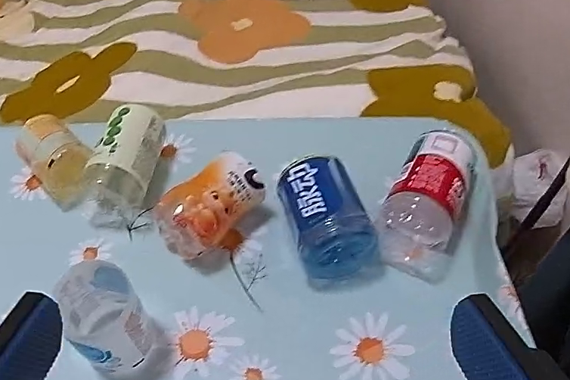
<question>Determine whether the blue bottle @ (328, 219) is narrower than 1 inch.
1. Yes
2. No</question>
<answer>2</answer>
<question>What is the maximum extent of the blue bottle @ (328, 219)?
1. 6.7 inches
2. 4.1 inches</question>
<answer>2</answer>
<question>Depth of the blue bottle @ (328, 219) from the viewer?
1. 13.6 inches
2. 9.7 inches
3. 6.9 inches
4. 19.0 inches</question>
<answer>1</answer>
